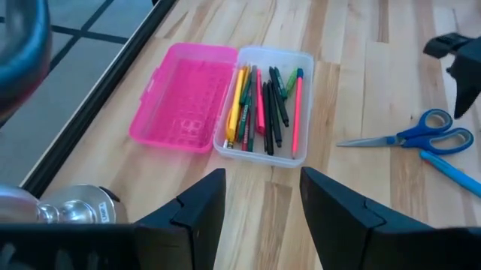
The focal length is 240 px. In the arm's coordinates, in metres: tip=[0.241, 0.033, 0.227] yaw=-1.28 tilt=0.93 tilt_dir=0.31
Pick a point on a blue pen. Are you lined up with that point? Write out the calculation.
Blue pen: at (467, 182)
Spot straight below the gripper: (256, 255)
Error right in the picture: about 0.285 m
Error up in the picture: about 0.084 m
Picture right, in the arm's axes = (cos(yaw), sin(yaw)) = (cos(-1.28), sin(-1.28)) = (0.287, -0.958)
Picture up, in the arm's axes = (-sin(yaw), cos(yaw)) = (0.958, 0.287)
Move = error right * picture right + error up * picture up = 0.285 * (0.287, -0.958) + 0.084 * (0.958, 0.287) = (0.162, -0.249) m
Goal = tip + move = (0.241, 0.033) + (0.162, -0.249) = (0.403, -0.216) m
Length of the move = sqrt(0.162^2 + (-0.249)^2) = 0.297 m
Lined up (within 0.02 m)? 0.297 >= 0.02, so no
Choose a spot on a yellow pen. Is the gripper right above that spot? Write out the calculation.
Yellow pen: at (234, 111)
Spot straight below the gripper: (256, 255)
Error right in the picture: about -0.029 m
Error up in the picture: about 0.206 m
Picture right, in the arm's axes = (cos(yaw), sin(yaw)) = (cos(-1.28), sin(-1.28)) = (0.287, -0.958)
Picture up, in the arm's axes = (-sin(yaw), cos(yaw)) = (0.958, 0.287)
Move = error right * picture right + error up * picture up = -0.029 * (0.287, -0.958) + 0.206 * (0.958, 0.287) = (0.189, 0.087) m
Goal = tip + move = (0.241, 0.033) + (0.189, 0.087) = (0.430, 0.120) m
Length of the move = sqrt(0.189^2 + 0.087^2) = 0.208 m
Lined up (within 0.02 m)? 0.208 >= 0.02, so no
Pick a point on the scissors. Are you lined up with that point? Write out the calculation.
Scissors: at (428, 134)
Spot straight below the gripper: (256, 255)
Error right in the picture: about 0.267 m
Error up in the picture: about 0.162 m
Picture right, in the arm's axes = (cos(yaw), sin(yaw)) = (cos(-1.28), sin(-1.28)) = (0.287, -0.958)
Picture up, in the arm's axes = (-sin(yaw), cos(yaw)) = (0.958, 0.287)
Move = error right * picture right + error up * picture up = 0.267 * (0.287, -0.958) + 0.162 * (0.958, 0.287) = (0.232, -0.209) m
Goal = tip + move = (0.241, 0.033) + (0.232, -0.209) = (0.473, -0.176) m
Length of the move = sqrt(0.232^2 + (-0.209)^2) = 0.312 m
Lined up (within 0.02 m)? 0.312 >= 0.02, so no
